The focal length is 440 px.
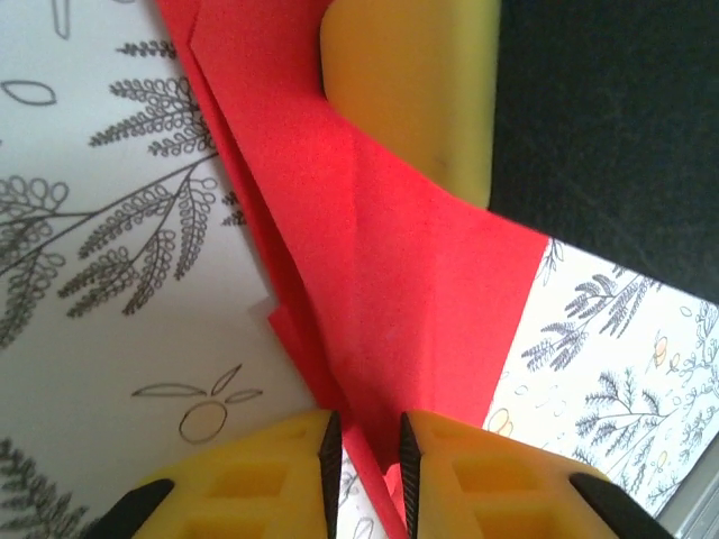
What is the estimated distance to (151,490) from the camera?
61 mm

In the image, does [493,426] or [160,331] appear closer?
[160,331]

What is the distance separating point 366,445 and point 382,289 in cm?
3.8

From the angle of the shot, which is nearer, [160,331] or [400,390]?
[160,331]

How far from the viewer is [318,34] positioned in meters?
0.073

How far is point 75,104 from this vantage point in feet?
0.198

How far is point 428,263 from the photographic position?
0.094 m

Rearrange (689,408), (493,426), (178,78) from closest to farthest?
(178,78) < (493,426) < (689,408)

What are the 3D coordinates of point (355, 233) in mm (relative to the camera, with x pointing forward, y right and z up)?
(84, -1, 7)

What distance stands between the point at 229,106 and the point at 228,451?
0.056 m

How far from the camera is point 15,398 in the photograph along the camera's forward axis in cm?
6.4

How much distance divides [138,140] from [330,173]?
31mm

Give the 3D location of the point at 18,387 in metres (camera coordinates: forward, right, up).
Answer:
(0.064, -0.051, -0.017)

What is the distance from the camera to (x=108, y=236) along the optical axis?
0.066m

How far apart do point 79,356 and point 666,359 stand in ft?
0.710

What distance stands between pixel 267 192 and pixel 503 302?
0.225 feet

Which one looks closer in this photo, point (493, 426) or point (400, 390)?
point (400, 390)

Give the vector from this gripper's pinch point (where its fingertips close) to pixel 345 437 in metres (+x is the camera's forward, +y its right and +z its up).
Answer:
(0.003, -0.006, -0.003)

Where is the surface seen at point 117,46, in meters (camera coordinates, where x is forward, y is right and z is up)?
(0.062, -0.035, 0.032)

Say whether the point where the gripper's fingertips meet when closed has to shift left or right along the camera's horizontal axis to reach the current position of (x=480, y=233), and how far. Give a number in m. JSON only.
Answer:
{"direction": "right", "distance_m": 0.025}

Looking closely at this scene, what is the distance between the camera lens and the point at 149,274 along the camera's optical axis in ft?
0.230

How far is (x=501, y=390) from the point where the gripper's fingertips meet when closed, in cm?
5.2

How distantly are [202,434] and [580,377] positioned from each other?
5.00 inches

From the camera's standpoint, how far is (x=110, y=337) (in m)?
0.069

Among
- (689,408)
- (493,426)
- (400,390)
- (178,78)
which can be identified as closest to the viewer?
(178,78)

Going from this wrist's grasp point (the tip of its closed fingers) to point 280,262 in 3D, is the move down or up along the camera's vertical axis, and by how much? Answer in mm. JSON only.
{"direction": "up", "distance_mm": 36}

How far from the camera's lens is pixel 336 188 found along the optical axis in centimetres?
8.0
